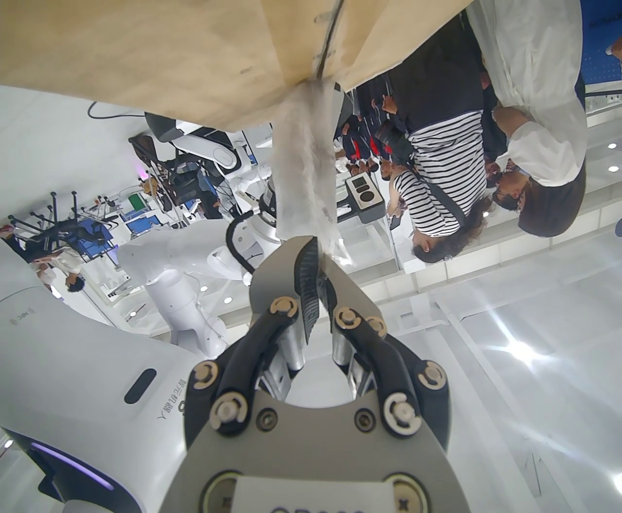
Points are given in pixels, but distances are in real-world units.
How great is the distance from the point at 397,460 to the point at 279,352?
4.9cm

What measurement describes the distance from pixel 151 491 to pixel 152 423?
0.103 meters

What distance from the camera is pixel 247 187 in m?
1.831

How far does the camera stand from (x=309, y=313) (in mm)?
117

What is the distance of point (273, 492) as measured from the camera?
0.046 metres

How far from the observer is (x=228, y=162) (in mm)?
1808

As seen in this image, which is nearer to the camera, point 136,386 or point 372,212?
point 372,212

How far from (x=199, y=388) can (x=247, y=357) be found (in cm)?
1.6

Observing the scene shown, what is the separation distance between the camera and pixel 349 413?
6.1 centimetres

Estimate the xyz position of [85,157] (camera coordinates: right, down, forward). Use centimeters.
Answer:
(-224.3, -96.7, 210.2)

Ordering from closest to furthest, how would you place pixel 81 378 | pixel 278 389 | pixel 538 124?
pixel 278 389 < pixel 81 378 < pixel 538 124

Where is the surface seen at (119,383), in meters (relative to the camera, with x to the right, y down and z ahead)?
(-0.337, 0.216, 0.374)

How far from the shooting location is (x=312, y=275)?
123 mm

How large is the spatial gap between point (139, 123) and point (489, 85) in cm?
263.4

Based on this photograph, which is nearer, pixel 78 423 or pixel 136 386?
pixel 78 423

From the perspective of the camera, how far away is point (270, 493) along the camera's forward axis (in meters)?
0.046

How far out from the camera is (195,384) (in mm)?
69

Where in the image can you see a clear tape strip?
(304,169)
